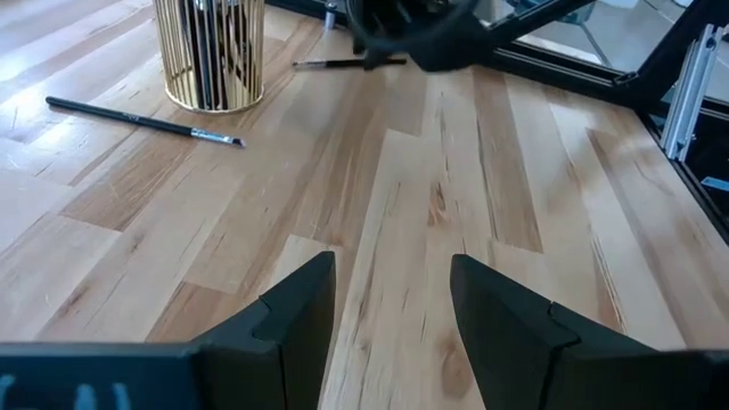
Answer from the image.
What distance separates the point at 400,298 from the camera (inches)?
8.6
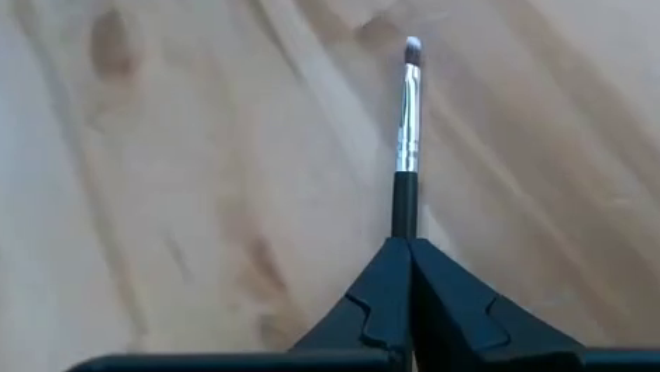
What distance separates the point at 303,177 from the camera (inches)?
5.0
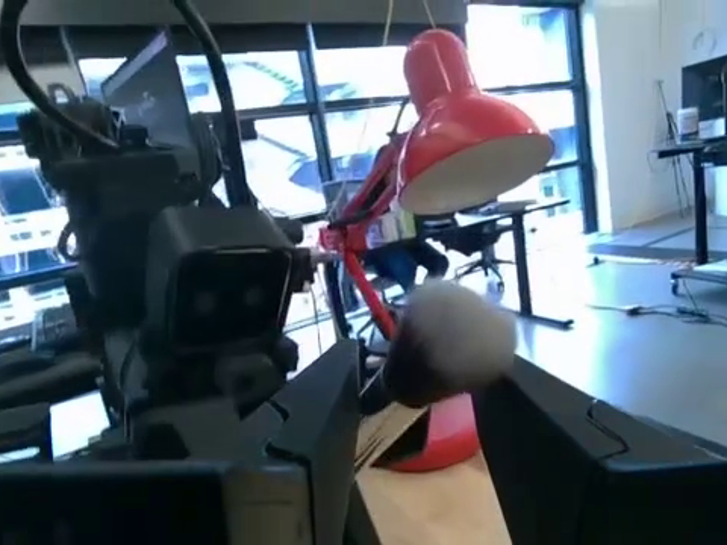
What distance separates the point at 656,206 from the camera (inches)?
182.1
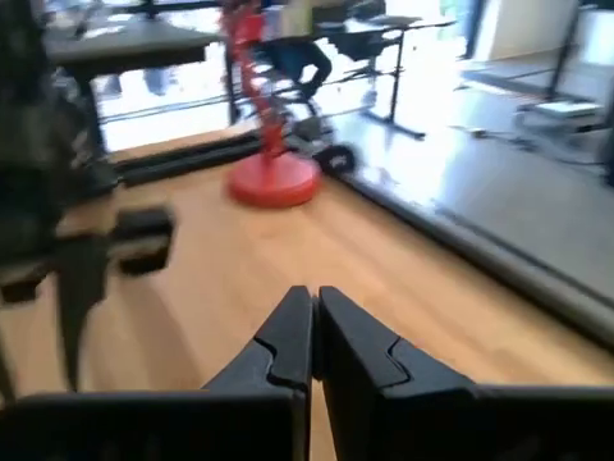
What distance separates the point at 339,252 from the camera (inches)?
20.4
